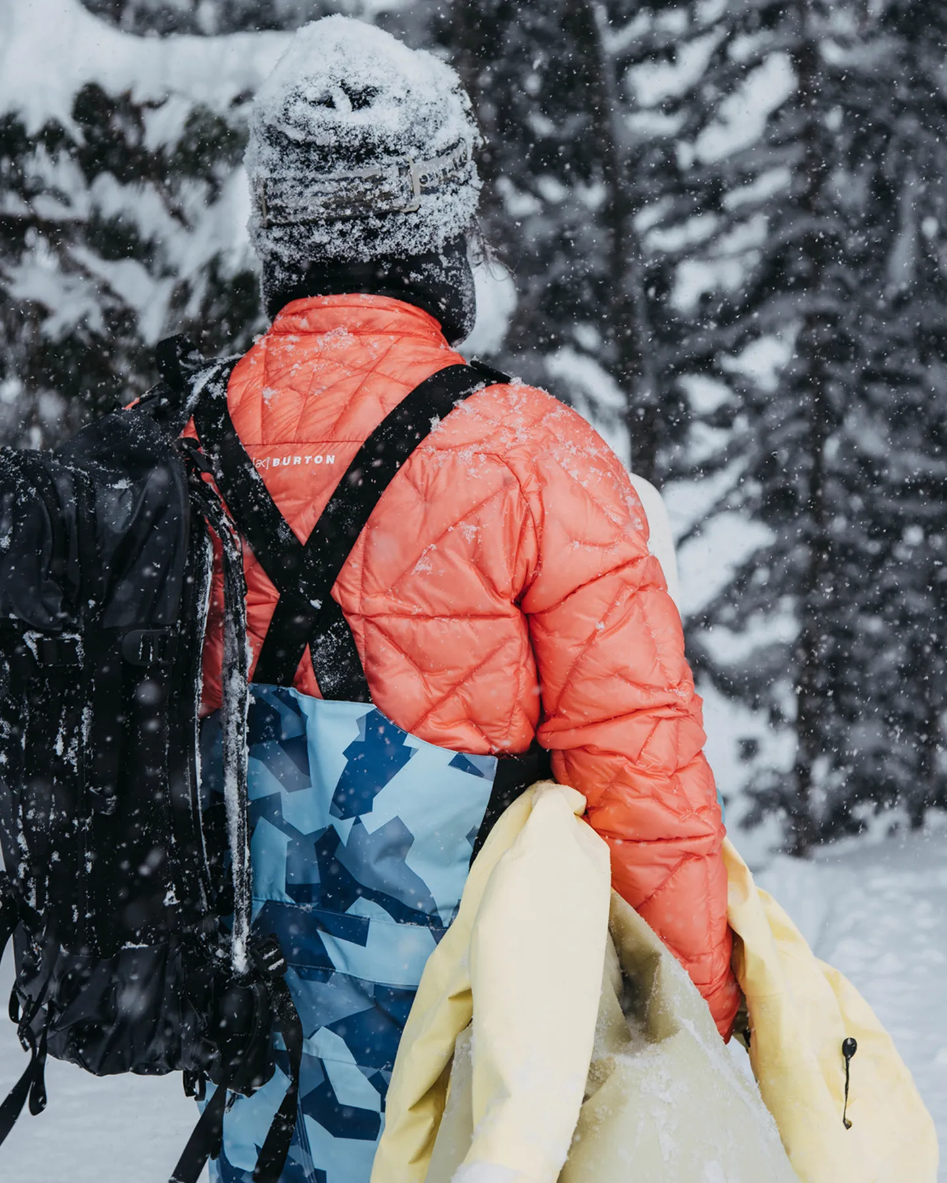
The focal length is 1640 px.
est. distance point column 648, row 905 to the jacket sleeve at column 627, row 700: 18 cm.
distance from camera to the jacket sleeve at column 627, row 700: 140 cm.
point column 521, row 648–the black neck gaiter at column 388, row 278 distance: 35 cm.
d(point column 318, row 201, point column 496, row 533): 34 cm.
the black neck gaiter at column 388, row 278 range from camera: 147 cm.
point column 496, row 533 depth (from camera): 137 cm.
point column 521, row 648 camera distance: 141 cm.
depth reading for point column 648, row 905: 143 cm.
